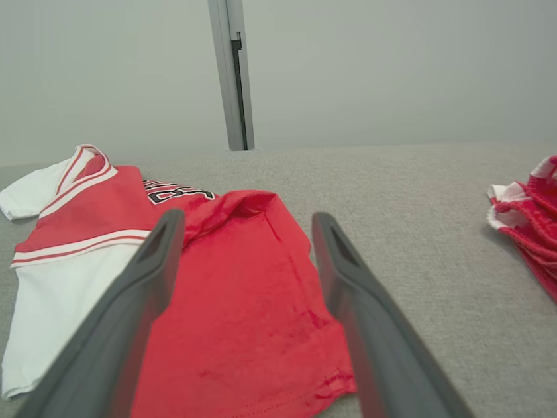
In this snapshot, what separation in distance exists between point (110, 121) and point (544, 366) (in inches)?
33.85

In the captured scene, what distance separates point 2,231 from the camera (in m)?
0.321

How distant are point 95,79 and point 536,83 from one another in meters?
0.928

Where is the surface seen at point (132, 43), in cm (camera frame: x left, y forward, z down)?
(31.3, 66.2, -35.7)

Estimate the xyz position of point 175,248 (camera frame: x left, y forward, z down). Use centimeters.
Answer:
(3.0, 9.3, 1.2)

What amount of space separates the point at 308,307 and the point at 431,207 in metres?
0.176

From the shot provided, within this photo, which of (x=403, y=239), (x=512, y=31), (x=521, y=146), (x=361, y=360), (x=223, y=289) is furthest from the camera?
(x=512, y=31)

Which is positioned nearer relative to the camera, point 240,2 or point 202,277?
point 202,277

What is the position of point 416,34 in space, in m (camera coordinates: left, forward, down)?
(-0.261, 0.621, -0.331)

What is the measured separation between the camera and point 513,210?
10.85 inches

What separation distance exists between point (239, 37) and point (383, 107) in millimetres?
335

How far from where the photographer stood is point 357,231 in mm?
287

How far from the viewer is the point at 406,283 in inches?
9.40

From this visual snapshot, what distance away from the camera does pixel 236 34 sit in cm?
65.2

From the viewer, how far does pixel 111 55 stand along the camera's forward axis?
2.228 ft

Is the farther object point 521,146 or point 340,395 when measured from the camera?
point 521,146

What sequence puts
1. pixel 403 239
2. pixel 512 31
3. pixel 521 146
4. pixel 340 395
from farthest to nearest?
pixel 512 31 → pixel 521 146 → pixel 403 239 → pixel 340 395

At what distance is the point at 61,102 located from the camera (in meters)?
0.741

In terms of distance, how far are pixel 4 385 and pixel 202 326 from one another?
0.130m

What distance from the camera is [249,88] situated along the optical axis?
0.702 meters

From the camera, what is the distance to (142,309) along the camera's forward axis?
0.238 feet

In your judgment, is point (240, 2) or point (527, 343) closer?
point (527, 343)
